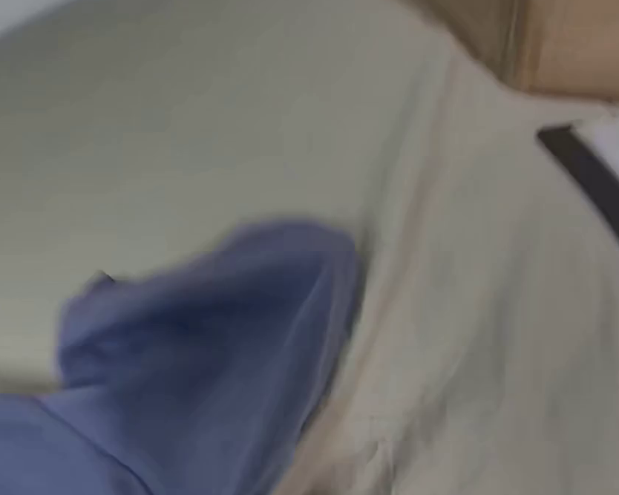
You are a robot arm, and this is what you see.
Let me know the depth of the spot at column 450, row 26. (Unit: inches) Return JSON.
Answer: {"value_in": 14.9}
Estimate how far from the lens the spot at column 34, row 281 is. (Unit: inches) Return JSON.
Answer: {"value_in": 9.4}
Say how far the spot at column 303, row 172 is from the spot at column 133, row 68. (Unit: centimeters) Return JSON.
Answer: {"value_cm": 24.4}
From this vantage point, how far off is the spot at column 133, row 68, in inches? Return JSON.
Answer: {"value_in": 15.1}
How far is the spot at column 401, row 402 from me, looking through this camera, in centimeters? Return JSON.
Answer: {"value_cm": 17.9}
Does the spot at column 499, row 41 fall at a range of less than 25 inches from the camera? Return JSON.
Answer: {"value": true}
